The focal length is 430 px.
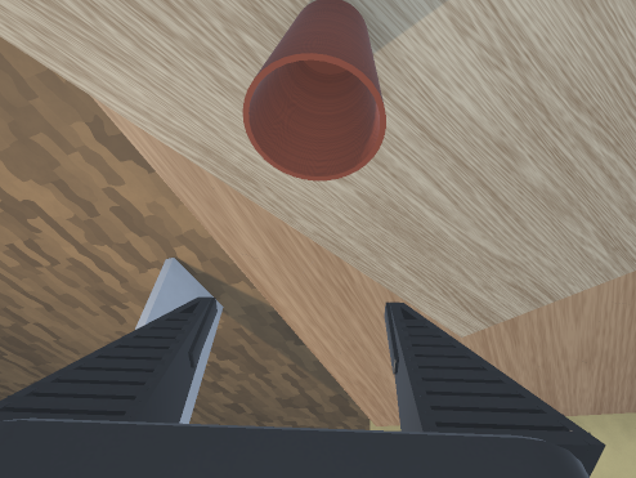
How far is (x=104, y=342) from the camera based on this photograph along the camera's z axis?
2.090 metres

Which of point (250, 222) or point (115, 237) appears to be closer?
point (250, 222)

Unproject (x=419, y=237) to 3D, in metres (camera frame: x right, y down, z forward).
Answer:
(0.096, -0.001, 0.405)

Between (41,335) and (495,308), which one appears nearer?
(495,308)

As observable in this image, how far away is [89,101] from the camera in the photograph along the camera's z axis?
1.093 metres

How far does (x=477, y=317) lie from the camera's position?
49.2 cm

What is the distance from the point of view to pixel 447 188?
1.175ft

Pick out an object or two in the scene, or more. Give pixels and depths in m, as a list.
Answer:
- cup [318,97]: 0.276 m

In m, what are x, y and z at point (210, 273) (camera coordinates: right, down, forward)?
(-0.400, 0.130, 1.589)

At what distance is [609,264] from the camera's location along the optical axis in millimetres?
406

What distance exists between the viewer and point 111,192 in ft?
4.354

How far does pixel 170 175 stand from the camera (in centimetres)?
37.9

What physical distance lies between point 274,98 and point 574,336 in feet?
1.518

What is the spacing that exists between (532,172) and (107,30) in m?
0.328

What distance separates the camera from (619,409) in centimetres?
63.1

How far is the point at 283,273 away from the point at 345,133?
0.247 meters

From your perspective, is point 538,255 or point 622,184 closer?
point 622,184

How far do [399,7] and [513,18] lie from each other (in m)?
0.069
